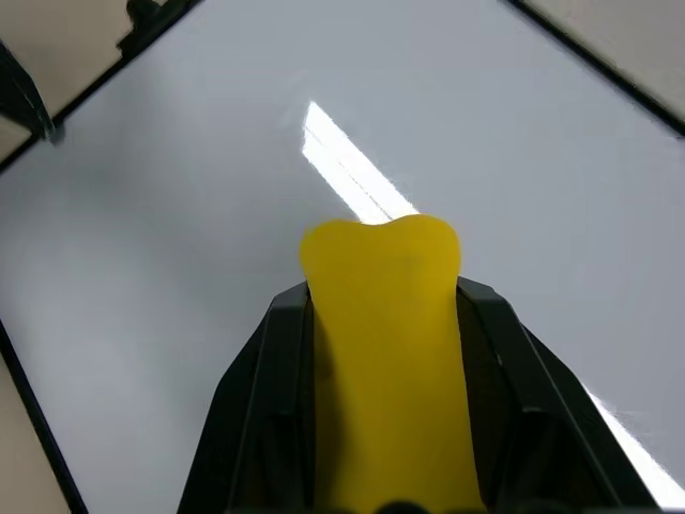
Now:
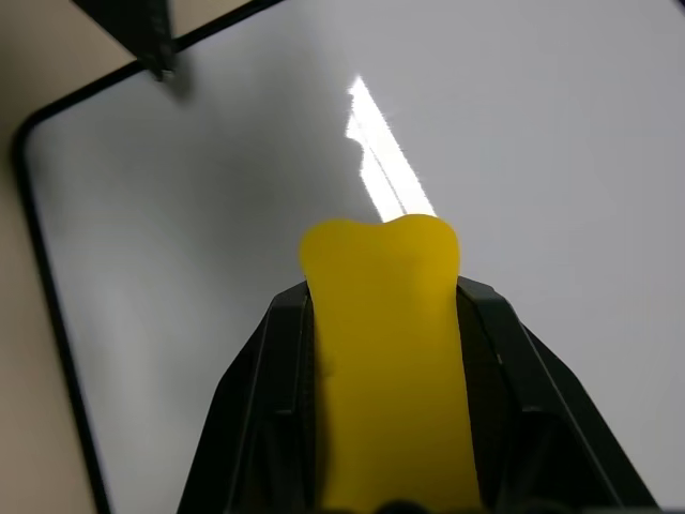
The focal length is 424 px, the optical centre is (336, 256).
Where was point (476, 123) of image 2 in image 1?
[326, 92]
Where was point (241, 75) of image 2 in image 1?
[124, 106]
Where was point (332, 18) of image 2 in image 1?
[188, 40]
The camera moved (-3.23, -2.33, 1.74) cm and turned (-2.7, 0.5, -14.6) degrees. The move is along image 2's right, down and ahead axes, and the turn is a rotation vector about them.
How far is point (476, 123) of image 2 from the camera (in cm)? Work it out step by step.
Match in image 1: (326, 92)
Lens distortion: small
With the camera's turn undone = (326, 92) rotated by (2.7, -0.5, 14.6) degrees = (367, 71)
Parallax in x = 367 − 476 = -109 px
Pixels from centre = 367 − 336 = 31 px
Depth = (focal length × move right − pixels from centre × move ahead) / parallax = (424 × (-3.23) − 31 × 1.74) / (-109) = (-1369.52 − 53.94) / (-109) = -1423.46 / (-109) = 13.1 cm
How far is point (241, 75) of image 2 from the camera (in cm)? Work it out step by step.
Match in image 1: (124, 106)
Lens distortion: small
With the camera's turn undone = (124, 106) rotated by (2.7, -0.5, 14.6) degrees = (163, 32)
Parallax in x = 163 − 241 = -78 px
Pixels from centre = 163 − 336 = -173 px
Depth = (focal length × move right − pixels from centre × move ahead) / parallax = (424 × (-3.23) − (-173) × 1.74) / (-78) = (-1369.52 − (-301.02)) / (-78) = -1068.5 / (-78) = 13.7 cm
